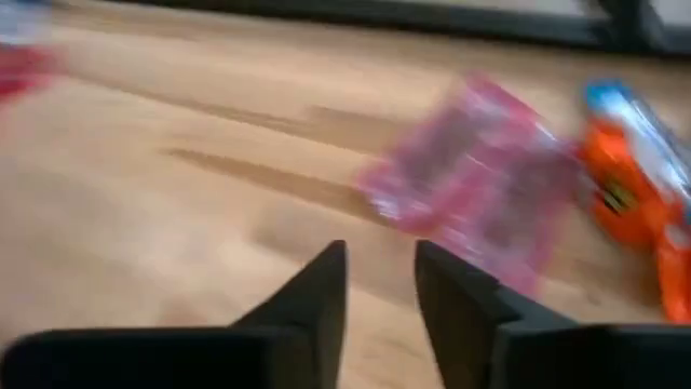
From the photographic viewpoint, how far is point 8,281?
0.977 ft

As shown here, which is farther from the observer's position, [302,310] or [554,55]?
[554,55]

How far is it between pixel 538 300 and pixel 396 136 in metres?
0.127

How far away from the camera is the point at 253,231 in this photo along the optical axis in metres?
0.245

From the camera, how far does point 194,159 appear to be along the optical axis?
0.275 m

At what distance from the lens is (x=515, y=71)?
8.71 inches

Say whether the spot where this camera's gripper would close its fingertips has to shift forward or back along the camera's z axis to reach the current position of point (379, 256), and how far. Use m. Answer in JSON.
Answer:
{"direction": "forward", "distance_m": 0.108}

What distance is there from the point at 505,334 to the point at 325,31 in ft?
0.870

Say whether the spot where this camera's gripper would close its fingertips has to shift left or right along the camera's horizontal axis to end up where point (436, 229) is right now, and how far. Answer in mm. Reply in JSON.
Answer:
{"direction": "right", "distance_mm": 40}

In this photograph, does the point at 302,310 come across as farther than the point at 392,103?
No

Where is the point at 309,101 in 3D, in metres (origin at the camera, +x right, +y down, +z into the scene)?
(-0.032, -0.070, 0.259)

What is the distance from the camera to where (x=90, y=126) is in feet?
1.043

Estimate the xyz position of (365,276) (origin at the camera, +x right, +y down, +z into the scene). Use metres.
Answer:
(0.008, 0.049, 0.216)

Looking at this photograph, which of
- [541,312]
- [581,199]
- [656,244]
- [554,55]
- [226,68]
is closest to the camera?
[541,312]

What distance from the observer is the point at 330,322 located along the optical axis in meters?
0.072

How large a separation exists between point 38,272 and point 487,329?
1.215ft

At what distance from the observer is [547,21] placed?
0.708 feet

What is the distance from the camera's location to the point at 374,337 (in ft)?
0.676

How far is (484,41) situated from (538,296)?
16.4 cm

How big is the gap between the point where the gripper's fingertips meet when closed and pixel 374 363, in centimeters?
12.2

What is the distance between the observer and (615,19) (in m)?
0.196

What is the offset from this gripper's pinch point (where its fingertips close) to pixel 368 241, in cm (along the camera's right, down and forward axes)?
(0.0, 1.0, 11.2)

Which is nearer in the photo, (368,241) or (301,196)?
(368,241)

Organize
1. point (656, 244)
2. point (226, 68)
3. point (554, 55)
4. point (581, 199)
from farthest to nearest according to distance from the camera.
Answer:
point (226, 68) > point (554, 55) > point (581, 199) > point (656, 244)

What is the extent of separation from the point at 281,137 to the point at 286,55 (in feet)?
0.229

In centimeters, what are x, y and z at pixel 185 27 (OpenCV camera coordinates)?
(-15.2, -15.3, 31.5)

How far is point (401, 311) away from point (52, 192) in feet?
1.060
